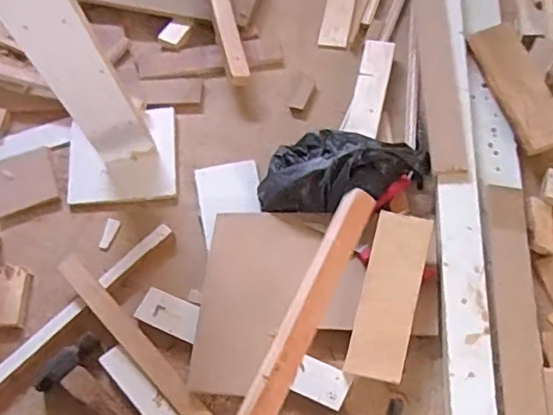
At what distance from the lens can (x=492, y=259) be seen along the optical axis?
2.260ft

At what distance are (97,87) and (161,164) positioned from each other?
16.6 cm

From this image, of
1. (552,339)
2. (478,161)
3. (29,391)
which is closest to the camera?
(552,339)

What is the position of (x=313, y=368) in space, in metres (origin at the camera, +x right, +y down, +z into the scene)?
(0.046, 0.200, 0.664)

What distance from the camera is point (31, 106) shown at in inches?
38.06

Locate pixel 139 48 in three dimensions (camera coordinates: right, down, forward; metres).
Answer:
(-0.223, -0.257, 0.978)

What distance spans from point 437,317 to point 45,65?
0.564 meters

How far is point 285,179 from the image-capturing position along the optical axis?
77.1 centimetres

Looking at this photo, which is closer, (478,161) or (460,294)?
(460,294)

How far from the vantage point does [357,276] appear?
72.2 cm

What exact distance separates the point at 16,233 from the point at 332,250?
0.516m

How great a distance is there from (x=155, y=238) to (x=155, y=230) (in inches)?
0.45

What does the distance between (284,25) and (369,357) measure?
586 millimetres

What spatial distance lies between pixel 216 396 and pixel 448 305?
30.8 cm

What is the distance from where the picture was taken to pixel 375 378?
0.646 meters

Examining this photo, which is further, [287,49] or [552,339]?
[287,49]

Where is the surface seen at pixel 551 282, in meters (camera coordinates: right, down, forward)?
(0.363, 0.099, 0.696)

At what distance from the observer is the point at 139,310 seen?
0.734 metres

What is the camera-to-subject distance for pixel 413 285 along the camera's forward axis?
67.7 centimetres

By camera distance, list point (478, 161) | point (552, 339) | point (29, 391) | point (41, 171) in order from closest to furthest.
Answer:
point (552, 339) < point (29, 391) < point (478, 161) < point (41, 171)

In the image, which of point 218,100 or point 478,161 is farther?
point 218,100

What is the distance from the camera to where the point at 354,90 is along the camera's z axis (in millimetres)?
877

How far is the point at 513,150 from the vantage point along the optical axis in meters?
0.787
